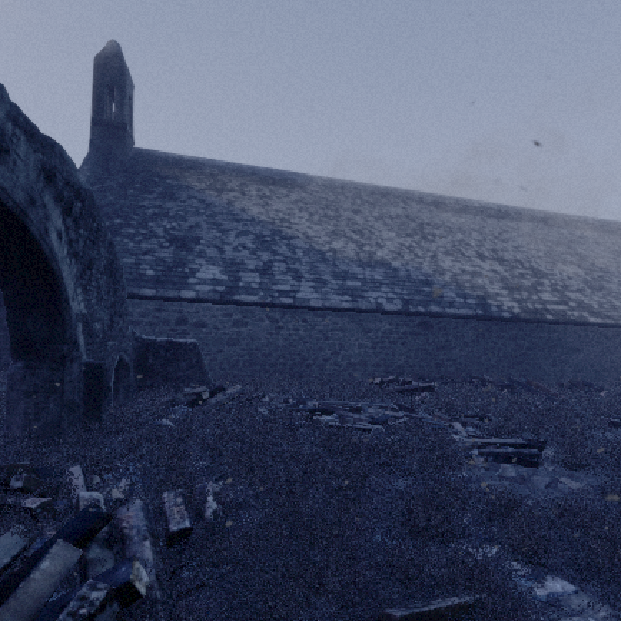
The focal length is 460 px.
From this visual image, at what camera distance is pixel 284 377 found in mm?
15452

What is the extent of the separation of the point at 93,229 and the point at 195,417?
3943 mm

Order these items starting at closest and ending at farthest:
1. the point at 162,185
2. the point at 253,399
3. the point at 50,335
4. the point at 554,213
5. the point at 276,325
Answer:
the point at 50,335 → the point at 253,399 → the point at 276,325 → the point at 162,185 → the point at 554,213

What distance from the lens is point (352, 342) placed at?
1593cm

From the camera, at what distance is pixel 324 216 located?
19719 mm

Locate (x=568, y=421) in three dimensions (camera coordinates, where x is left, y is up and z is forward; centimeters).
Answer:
(-562, -241, 923)

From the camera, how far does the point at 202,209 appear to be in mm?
18334

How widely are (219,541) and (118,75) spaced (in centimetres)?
2062

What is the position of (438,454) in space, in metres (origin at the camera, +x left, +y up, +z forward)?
(-2.15, -2.41, 7.30)

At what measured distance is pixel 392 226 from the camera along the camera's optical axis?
20339mm

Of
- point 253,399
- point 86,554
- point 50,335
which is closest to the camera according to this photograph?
point 86,554

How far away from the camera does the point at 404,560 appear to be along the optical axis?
4.07m

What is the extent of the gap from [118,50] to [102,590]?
72.6ft

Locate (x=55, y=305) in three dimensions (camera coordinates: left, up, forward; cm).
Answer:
(384, 4, 749)

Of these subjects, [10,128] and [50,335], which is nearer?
[10,128]

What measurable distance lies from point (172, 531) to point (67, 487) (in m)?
1.72

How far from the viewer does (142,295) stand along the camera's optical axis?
14.5 metres

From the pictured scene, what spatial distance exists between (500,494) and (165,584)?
392 cm

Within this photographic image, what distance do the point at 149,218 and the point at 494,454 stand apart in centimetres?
1431

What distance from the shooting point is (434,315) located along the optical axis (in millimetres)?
16364

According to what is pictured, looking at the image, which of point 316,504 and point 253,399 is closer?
point 316,504

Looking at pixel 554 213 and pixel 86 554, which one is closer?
pixel 86 554

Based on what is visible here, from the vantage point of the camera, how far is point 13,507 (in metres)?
4.76
